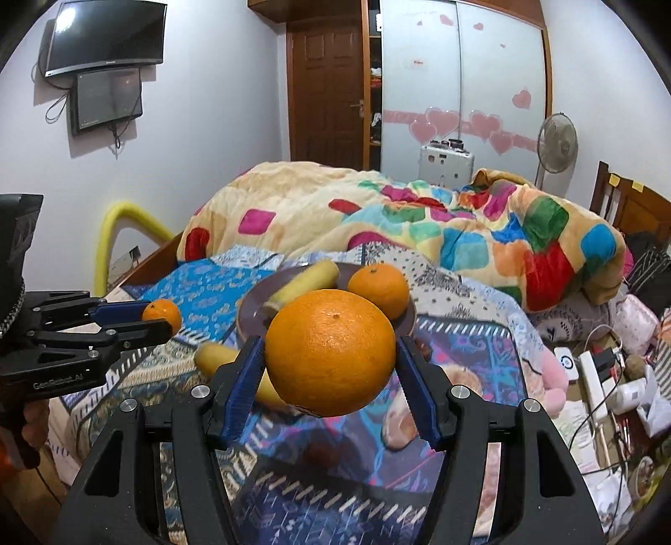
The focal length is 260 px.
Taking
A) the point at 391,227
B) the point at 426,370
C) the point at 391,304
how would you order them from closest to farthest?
1. the point at 426,370
2. the point at 391,304
3. the point at 391,227

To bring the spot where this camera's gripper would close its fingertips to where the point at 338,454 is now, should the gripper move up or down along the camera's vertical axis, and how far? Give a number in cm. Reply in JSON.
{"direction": "down", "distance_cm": 9.4}

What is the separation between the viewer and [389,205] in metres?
0.73

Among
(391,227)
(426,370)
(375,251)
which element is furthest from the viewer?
(391,227)

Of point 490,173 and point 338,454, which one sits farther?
point 490,173

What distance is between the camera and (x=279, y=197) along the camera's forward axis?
0.71m

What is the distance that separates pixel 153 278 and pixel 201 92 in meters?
1.46

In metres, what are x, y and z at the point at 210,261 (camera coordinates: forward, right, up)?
(0.506, -0.245, 0.034)

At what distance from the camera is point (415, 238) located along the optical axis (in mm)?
554

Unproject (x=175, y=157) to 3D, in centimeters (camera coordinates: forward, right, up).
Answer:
(125.5, -92.8, 73.6)

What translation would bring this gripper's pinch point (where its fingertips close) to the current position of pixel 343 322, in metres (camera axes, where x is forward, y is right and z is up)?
(-0.023, 0.005, 0.018)

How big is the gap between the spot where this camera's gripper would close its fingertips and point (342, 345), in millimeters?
32

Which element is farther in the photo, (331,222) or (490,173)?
(490,173)

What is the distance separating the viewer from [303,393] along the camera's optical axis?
9.6cm

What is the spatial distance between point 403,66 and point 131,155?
1.93m

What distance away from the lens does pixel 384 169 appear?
193.8cm

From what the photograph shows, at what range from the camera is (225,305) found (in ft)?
1.04

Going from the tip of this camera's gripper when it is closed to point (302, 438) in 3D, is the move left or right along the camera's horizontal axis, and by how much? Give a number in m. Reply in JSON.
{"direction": "left", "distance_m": 0.020}

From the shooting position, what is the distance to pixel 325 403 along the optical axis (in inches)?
3.75

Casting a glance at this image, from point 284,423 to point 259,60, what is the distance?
275.0 centimetres

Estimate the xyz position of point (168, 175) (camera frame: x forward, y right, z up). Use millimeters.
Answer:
(1244, -946, 612)

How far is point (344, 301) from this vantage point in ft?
0.38

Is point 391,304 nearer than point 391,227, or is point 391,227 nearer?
point 391,304

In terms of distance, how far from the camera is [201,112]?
1.35 m

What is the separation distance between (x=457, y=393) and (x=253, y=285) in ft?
0.94

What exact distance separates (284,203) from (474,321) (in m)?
0.56

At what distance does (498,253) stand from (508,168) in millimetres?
1713
